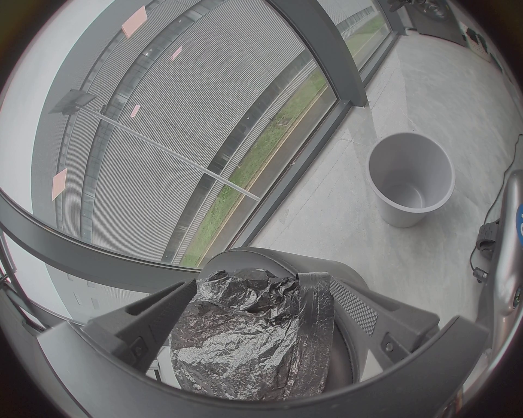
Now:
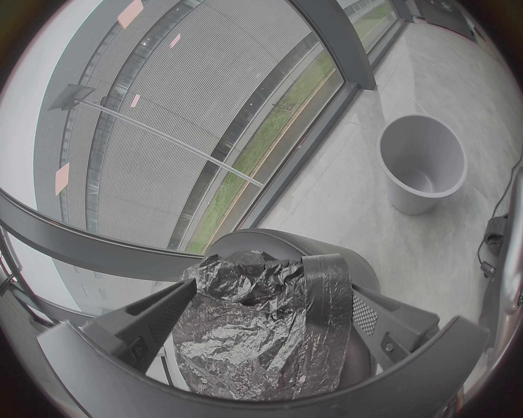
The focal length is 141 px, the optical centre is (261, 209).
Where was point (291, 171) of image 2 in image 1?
[285, 186]
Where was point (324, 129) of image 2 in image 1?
[318, 145]
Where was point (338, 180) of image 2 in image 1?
[331, 195]
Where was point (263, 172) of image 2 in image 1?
[259, 186]
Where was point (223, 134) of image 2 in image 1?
[220, 147]
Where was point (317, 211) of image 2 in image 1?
[310, 225]
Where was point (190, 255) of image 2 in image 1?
[184, 268]
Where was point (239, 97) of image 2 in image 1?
[237, 114]
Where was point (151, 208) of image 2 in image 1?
[147, 219]
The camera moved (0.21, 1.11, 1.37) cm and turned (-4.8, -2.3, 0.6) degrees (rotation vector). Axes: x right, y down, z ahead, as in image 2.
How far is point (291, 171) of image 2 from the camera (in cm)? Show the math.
Match in image 1: (285, 186)
Lens distortion: small
Without the rotation = (285, 186) rotated by (4.8, 2.3, -0.6) degrees = (291, 173)
Parallax in y = 173 - 171 = 2 px, too small to triangulate
Depth ≈ 69.6 cm
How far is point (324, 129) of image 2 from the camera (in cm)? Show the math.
Match in image 1: (318, 145)
Lens distortion: too large to triangulate
Depth ≈ 62.0 cm
